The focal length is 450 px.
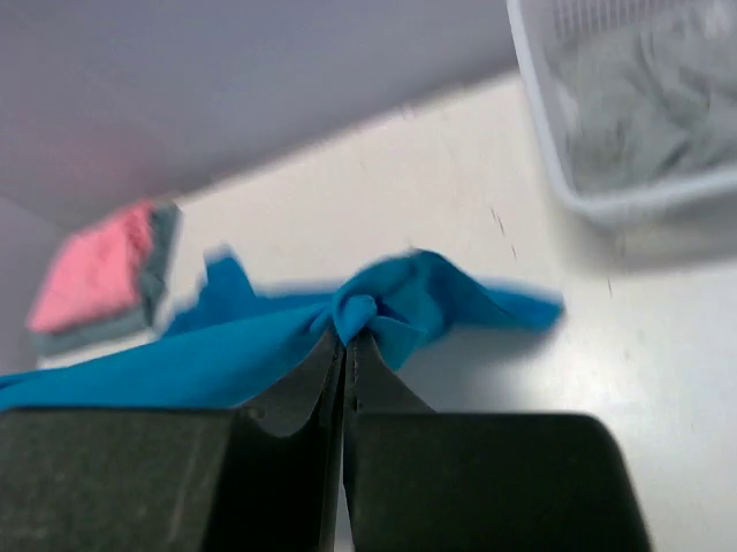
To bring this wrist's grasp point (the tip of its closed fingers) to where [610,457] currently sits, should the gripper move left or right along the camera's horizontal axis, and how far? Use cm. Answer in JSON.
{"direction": "right", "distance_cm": 2.4}

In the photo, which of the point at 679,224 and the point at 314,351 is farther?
the point at 679,224

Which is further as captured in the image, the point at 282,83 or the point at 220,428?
the point at 282,83

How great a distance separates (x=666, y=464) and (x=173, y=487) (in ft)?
1.42

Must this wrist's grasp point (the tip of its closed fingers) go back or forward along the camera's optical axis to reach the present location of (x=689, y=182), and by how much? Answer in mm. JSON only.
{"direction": "forward", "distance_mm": 192}

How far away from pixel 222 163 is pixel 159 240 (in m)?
0.17

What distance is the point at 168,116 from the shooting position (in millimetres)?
691

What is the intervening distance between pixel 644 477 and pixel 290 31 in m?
0.62

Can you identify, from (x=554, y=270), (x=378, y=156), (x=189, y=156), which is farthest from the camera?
(x=189, y=156)

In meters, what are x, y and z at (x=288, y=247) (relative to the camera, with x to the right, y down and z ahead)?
(-0.115, -0.050, 0.644)

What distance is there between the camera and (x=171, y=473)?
31 mm

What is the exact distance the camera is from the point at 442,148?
0.60 metres

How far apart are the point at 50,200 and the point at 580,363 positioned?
0.96 meters

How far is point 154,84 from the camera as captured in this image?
2.100 ft

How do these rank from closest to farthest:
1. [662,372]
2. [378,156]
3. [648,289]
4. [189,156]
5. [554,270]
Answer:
[662,372]
[648,289]
[554,270]
[378,156]
[189,156]

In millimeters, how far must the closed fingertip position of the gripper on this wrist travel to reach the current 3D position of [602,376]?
341

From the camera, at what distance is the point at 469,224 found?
1.737 feet

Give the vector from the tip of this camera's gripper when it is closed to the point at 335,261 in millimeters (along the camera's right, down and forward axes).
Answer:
(-37, -45, 446)

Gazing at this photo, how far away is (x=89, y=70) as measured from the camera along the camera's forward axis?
617mm

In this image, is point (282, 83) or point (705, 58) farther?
point (282, 83)

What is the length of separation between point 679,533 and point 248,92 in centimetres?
70.1

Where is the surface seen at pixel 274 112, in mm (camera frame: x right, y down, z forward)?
(-145, -262, 689)

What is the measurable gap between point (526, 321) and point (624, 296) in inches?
3.69

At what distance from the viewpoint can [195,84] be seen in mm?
642

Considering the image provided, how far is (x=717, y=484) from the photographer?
0.34m

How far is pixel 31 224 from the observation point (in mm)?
888

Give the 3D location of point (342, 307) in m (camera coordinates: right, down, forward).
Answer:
(-0.009, 0.008, 0.148)
